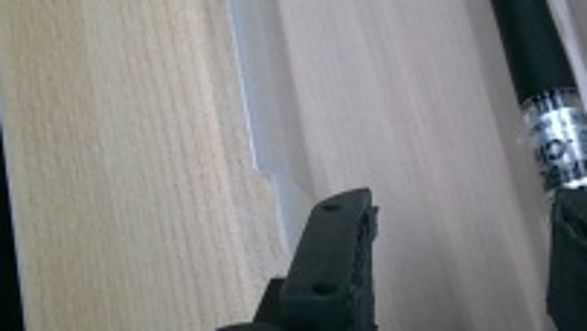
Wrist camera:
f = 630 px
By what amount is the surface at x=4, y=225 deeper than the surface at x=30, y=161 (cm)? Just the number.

7.4

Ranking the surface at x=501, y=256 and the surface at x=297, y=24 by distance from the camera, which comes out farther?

surface at x=297, y=24

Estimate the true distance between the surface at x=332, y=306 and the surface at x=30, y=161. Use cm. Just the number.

10.2

